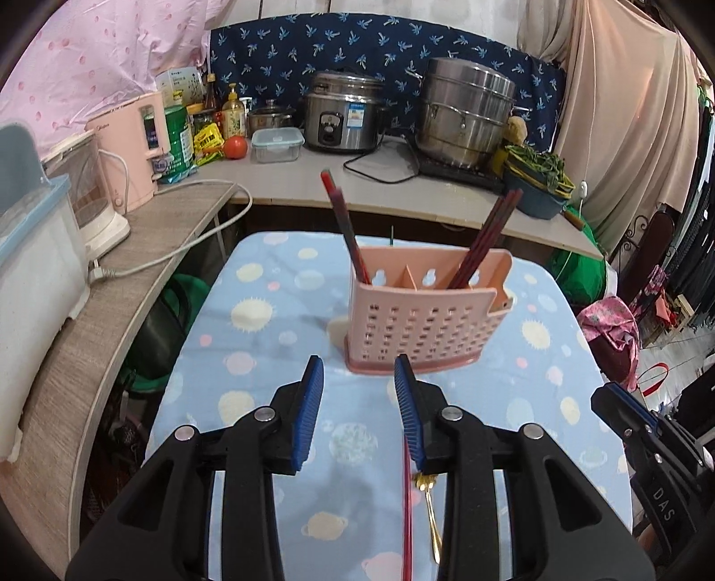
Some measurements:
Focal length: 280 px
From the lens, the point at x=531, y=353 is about 36.2 cm away.
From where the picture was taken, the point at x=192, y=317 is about 60.1 cm away.
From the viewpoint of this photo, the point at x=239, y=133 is 78.3 cm away.
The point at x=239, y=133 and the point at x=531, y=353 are 103.4 cm apart.
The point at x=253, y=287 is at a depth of 41.6 cm.
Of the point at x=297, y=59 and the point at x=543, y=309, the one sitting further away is the point at x=297, y=59.
